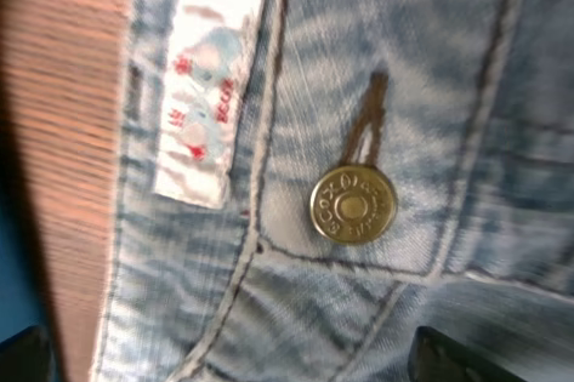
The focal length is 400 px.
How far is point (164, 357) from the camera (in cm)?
14.2
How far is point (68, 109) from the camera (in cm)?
10.4
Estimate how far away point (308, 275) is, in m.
0.112
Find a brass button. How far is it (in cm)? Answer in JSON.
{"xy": [352, 205], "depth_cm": 9.9}
